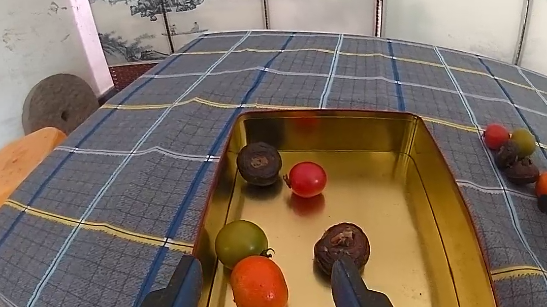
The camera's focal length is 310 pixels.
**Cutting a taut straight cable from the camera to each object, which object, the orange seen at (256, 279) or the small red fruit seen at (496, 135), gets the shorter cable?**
the orange

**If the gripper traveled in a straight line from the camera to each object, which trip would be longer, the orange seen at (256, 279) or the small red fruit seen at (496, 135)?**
the small red fruit

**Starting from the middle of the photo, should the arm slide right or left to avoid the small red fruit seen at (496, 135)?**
left

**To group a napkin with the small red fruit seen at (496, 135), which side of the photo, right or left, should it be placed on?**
right

